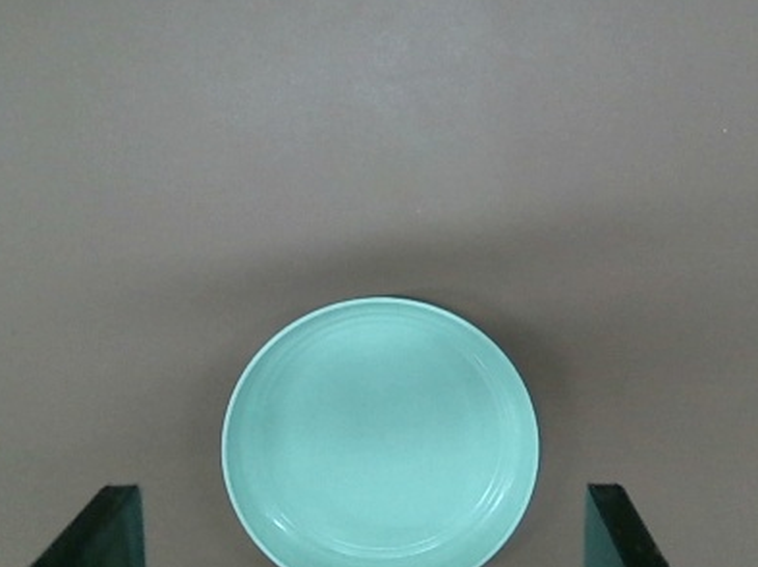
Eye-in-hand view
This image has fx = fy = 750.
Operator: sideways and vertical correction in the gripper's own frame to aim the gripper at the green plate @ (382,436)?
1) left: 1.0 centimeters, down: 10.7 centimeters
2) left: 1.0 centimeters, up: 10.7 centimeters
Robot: 1) left: 1.0 centimeters, down: 10.7 centimeters
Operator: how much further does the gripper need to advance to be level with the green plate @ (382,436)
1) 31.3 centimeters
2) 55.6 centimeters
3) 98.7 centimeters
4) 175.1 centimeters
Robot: 1) 31.3 centimeters
